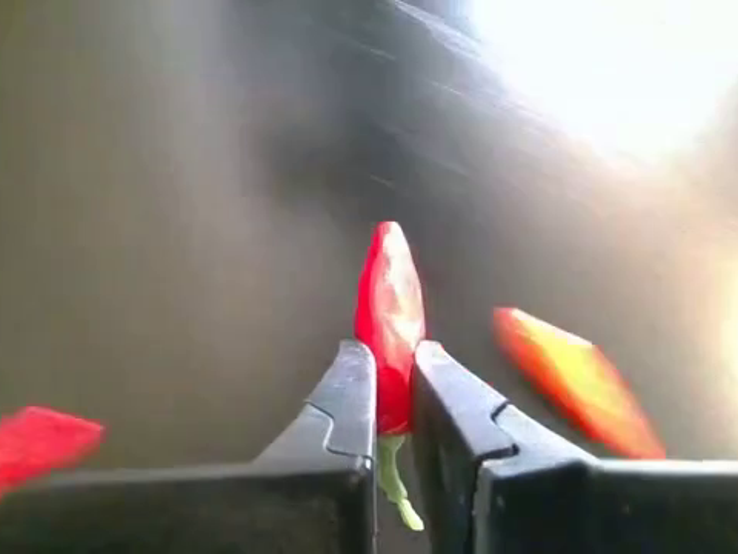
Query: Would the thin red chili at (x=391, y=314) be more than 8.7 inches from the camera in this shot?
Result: No
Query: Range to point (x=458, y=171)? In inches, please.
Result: 7.8 inches
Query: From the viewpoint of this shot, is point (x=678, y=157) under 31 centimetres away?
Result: Yes
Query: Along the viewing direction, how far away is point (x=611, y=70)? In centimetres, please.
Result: 23.5 centimetres
